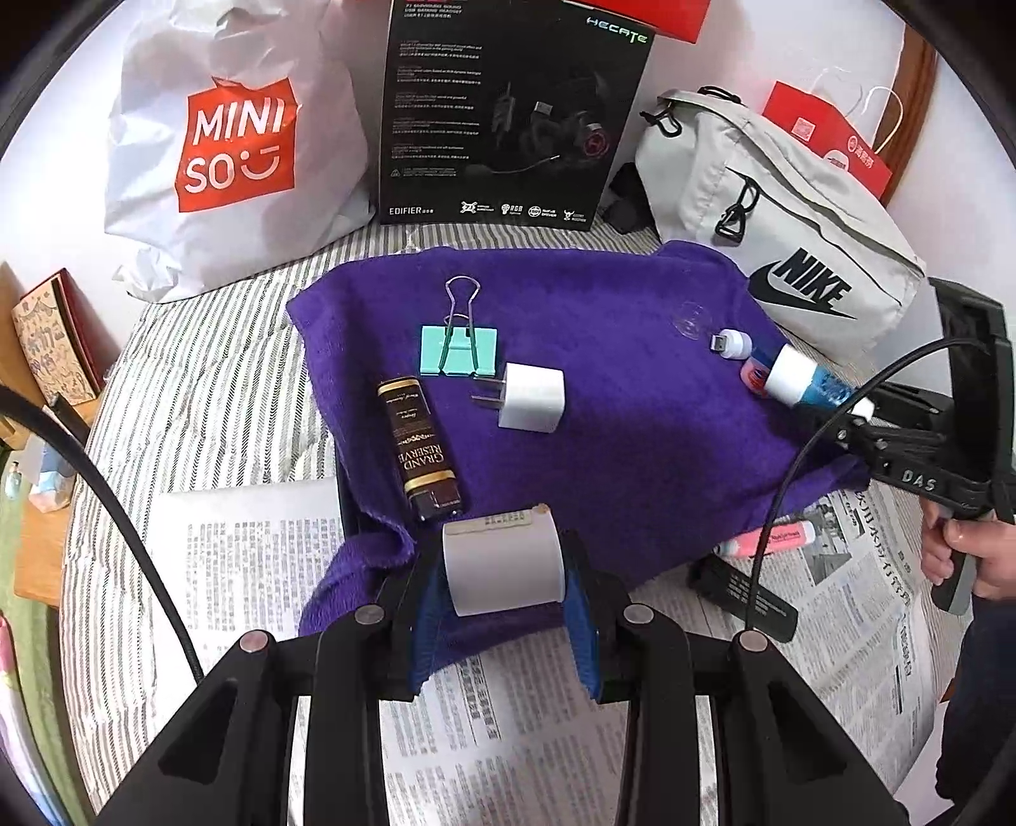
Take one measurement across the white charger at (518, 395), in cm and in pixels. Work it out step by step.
True span ~ 3.2 cm
Opposite edges: (514, 429), (523, 365)
Span in the image = sqrt((523 - 514)**2 + (429 - 365)**2) = 65 px
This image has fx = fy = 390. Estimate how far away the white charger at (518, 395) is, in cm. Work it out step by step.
Depth = focal length * true span / span in the image = 390 * 3.2 / 65 = 19.2 cm
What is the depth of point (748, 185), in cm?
24.0
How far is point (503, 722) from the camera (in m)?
0.128
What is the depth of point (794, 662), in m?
0.148
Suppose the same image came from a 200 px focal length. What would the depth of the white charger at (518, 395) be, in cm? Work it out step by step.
Depth = focal length * true span / span in the image = 200 * 3.2 / 65 = 9.8 cm
